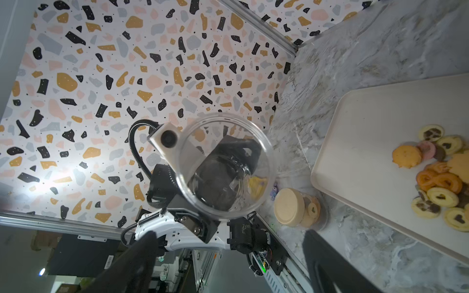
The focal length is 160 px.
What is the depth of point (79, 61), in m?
0.597
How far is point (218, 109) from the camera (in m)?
0.772
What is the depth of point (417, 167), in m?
0.293
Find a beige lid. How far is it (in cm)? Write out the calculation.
Location: (289, 203)
Opposite edges: (274, 202), (304, 211)
Span in pixels = √((304 - 274)² + (211 - 202)²) = 31 px
Real span ≈ 7.6 cm
Depth = focal length · real span / span in pixels = 160 · 7.6 / 31 = 39.2 cm
